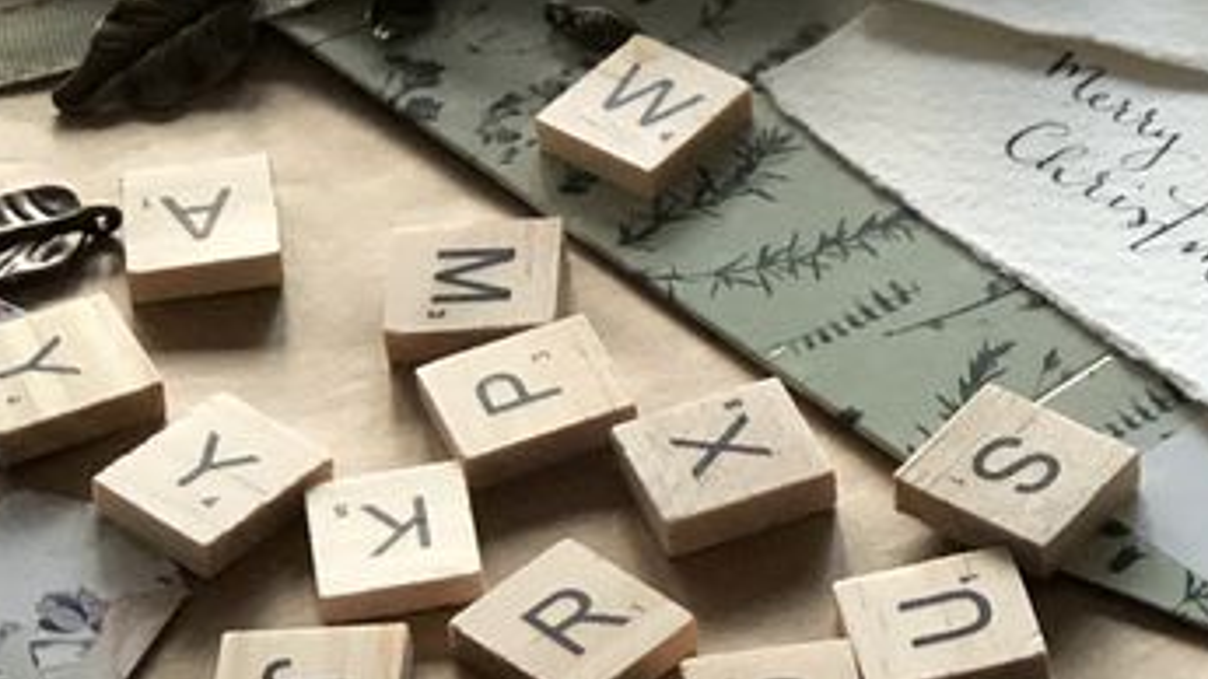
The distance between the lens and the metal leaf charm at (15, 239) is 53.7cm.
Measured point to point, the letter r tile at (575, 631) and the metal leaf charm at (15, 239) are 8.3cm apart.
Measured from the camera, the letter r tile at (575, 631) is 49.3cm away.
